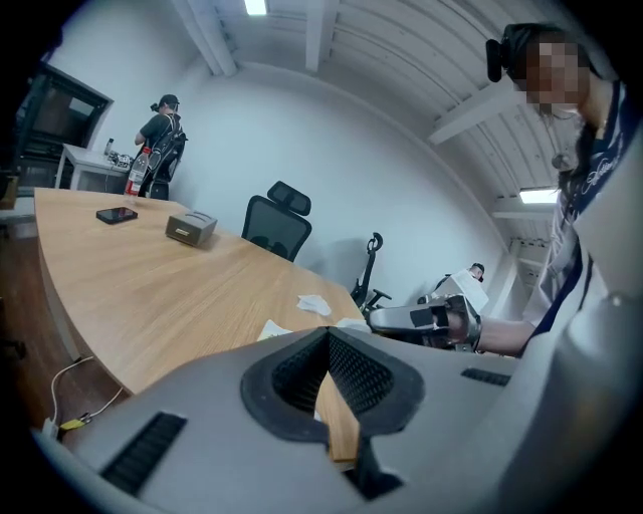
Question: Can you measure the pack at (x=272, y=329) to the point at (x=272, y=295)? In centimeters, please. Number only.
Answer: 15

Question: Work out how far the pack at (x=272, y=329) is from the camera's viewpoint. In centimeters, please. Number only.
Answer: 28

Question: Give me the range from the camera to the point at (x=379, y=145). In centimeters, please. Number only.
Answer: 153

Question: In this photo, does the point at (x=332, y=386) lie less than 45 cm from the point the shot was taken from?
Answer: Yep.

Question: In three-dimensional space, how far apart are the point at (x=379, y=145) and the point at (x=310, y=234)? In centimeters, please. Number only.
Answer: 136

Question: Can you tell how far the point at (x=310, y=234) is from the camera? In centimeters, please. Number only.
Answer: 165

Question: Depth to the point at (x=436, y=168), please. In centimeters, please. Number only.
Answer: 164

